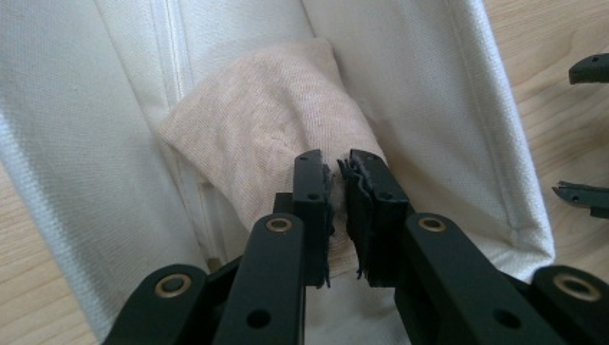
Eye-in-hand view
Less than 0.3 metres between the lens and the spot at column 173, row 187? Yep
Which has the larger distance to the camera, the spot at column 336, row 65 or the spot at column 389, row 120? spot at column 336, row 65
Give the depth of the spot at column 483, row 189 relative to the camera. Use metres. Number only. 0.098
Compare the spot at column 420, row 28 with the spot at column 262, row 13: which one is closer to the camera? spot at column 420, row 28
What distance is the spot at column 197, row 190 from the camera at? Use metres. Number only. 0.149
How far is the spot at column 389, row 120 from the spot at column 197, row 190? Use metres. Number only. 0.094
